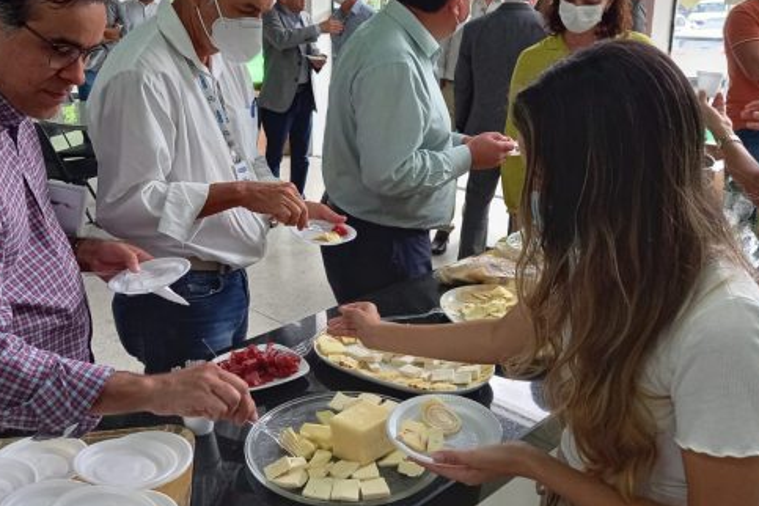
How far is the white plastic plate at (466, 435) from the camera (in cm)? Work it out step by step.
Opposite edges: (389, 438), (493, 412)
Physical span ≈ 18.7 cm
Span in pixels = √((493 - 389)² + (438 - 412)²) = 107 px
Focal length ≈ 730 px
Depth = focal length · physical span / span in pixels = 730 · 18.7 / 107 = 127.6 cm
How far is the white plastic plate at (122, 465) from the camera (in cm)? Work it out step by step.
Opposite edges: (75, 456), (184, 467)
Physical span ≈ 16.2 cm
Span in pixels = √((184 - 75)² + (467 - 456)²) = 110 px
Depth = focal length · physical span / span in pixels = 730 · 16.2 / 110 = 107.5 cm
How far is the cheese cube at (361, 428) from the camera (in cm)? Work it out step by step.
Opposite edges: (330, 442), (391, 442)
Physical span ≈ 9.9 cm
Span in pixels = 391 - 330 = 61 px
Depth = focal length · physical span / span in pixels = 730 · 9.9 / 61 = 118.5 cm
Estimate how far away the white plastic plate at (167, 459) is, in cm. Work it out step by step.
Opposite edges: (143, 430), (170, 481)
Physical span ≈ 9.0 cm
Span in pixels = √((170 - 143)² + (481 - 430)²) = 58 px
Depth = focal length · physical span / span in pixels = 730 · 9.0 / 58 = 113.3 cm
